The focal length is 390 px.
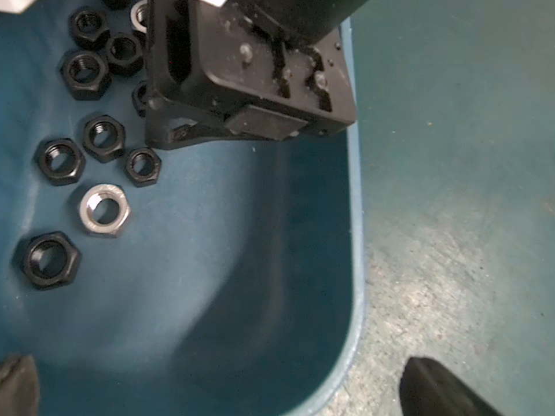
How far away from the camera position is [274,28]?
0.126 m

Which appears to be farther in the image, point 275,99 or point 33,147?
point 33,147

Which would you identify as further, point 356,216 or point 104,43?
point 104,43

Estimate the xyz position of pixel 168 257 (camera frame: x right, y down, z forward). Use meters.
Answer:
(-0.057, 0.023, 0.197)

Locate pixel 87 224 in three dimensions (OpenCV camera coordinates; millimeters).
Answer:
(-94, 7, 181)

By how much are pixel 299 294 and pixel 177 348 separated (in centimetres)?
6.3

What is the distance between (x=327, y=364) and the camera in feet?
0.515

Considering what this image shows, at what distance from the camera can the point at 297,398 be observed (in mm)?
152

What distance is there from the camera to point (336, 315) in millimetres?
166

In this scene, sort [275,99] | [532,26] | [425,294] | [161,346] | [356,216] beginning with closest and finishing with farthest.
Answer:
1. [275,99]
2. [356,216]
3. [161,346]
4. [425,294]
5. [532,26]

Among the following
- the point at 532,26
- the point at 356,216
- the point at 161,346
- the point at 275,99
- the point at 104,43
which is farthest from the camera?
the point at 532,26

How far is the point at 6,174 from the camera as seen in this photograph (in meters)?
0.165

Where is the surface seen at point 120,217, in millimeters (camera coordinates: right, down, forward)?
(-79, 4, 185)

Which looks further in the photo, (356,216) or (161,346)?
(161,346)

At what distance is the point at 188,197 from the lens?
0.679ft

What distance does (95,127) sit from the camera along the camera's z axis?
19.2cm

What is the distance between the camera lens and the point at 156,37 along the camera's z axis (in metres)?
0.121

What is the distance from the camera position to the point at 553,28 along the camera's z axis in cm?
32.2

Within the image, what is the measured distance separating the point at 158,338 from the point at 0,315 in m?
0.073

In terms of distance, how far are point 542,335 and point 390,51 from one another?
0.182 m

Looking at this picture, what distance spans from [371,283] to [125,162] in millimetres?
148

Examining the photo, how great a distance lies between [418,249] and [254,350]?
11.1 centimetres

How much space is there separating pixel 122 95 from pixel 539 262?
0.267 m
